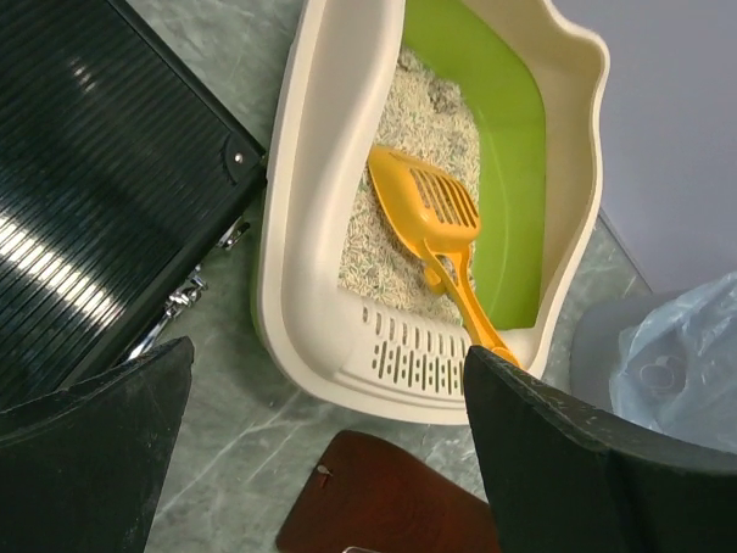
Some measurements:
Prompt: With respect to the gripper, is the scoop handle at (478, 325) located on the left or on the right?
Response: right

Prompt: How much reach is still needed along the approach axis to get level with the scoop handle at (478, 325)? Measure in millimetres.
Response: 138 mm

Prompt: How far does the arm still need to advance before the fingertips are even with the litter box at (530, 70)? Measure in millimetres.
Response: 373 mm

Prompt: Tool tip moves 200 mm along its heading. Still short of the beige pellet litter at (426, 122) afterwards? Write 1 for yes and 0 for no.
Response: 1

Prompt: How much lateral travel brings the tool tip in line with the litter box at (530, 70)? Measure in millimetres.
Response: 177 mm right

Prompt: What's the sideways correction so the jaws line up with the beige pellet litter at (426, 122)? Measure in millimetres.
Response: 80 mm right

